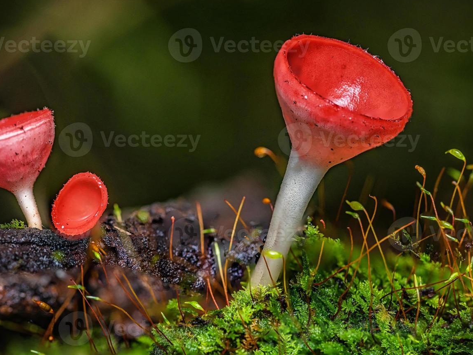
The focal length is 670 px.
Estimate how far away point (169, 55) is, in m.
0.140
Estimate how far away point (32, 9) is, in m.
0.131
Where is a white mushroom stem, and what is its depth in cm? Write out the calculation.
Position in the image: (287, 215)
Edge pixels: (261, 283), (308, 162)
Apparent size = sqrt((308 - 261)**2 + (283 - 162)**2) = 130 px
True size ~ 1.8 cm
Distance from the camera = focal length * true size / apparent size = 670 * 1.8 / 130 = 9.3 cm
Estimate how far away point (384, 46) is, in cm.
14.0
